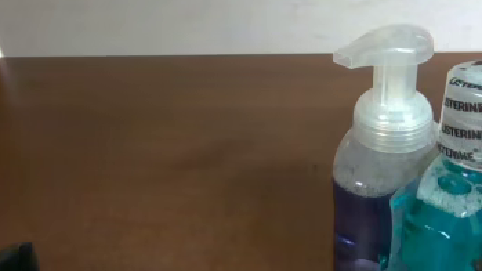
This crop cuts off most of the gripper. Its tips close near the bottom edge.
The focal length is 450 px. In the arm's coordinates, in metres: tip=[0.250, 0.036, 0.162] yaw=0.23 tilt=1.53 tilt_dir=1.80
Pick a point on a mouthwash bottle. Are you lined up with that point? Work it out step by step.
Mouthwash bottle: pixel (468, 206)
Where the gripper would land if it went straight down: below the image
Offset right in the image: about 0.073 m
Offset up in the image: about 0.058 m
Image right, in the arm's axes = (cos(yaw), sin(yaw)) = (cos(0.23), sin(0.23)) = (0.974, 0.228)
Image up, in the arm's axes = (-sin(yaw), cos(yaw)) = (-0.228, 0.974)
Move = offset right * image right + offset up * image up = 0.073 * (0.974, 0.228) + 0.058 * (-0.228, 0.974) = (0.058, 0.073) m
Target = tip + move = (0.250, 0.036) + (0.058, 0.073) = (0.308, 0.109) m
Distance to move = sqrt(0.058^2 + 0.073^2) = 0.093 m
Lined up (within 0.02 m)? 0.093 >= 0.02, so no
